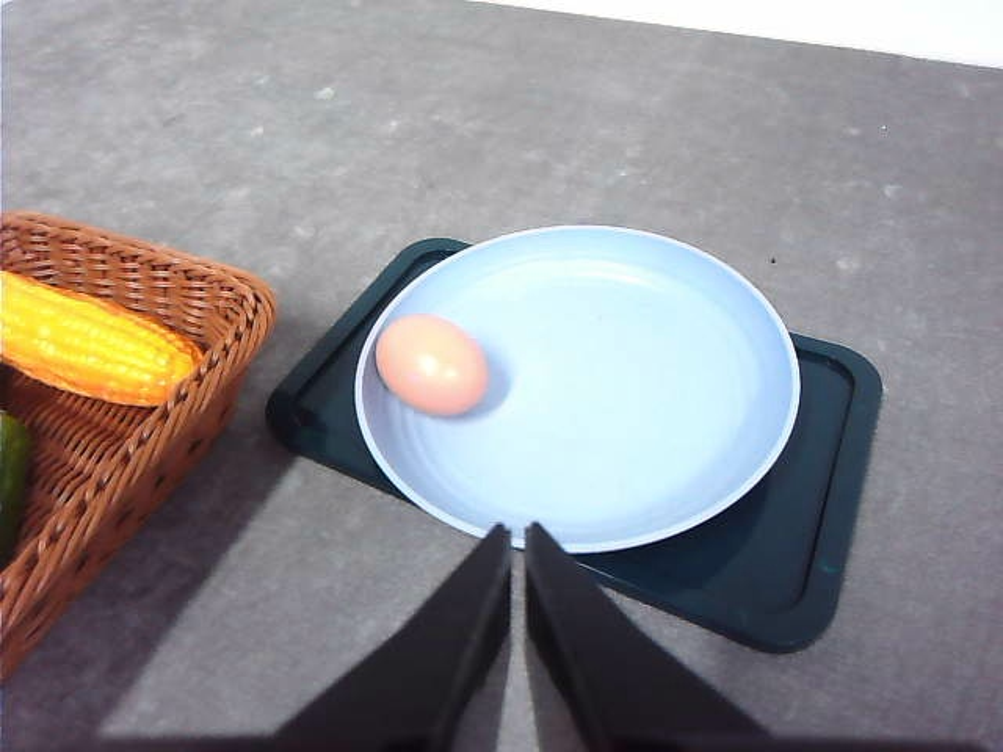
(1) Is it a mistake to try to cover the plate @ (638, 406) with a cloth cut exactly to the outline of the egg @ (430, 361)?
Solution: yes
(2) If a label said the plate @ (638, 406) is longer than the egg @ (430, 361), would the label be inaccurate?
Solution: no
